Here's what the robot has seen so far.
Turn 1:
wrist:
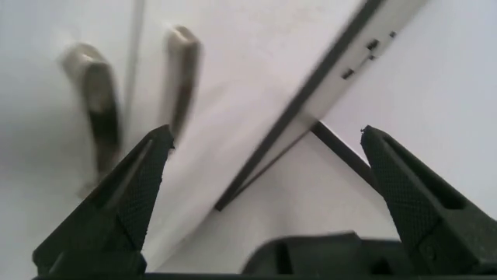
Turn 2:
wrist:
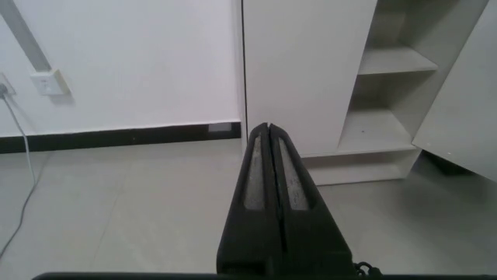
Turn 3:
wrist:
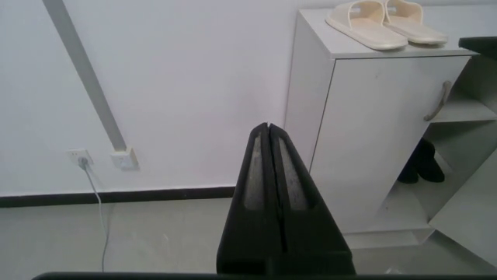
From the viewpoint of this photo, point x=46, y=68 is 51.5 cm away.
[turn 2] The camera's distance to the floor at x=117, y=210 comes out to 56.2 cm.
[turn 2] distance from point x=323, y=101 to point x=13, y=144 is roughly 78.5 cm
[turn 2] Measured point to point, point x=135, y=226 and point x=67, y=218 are 15.7 cm apart.
